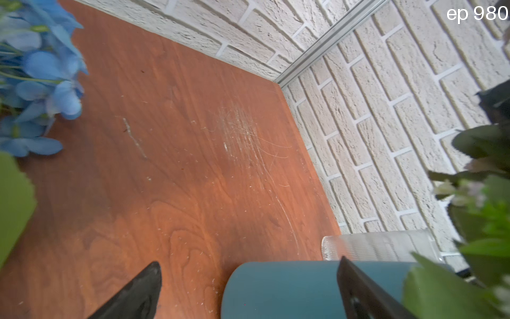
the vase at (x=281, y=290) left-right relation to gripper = Right
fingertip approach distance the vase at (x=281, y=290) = 43 millimetres
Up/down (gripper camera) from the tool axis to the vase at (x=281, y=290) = Down
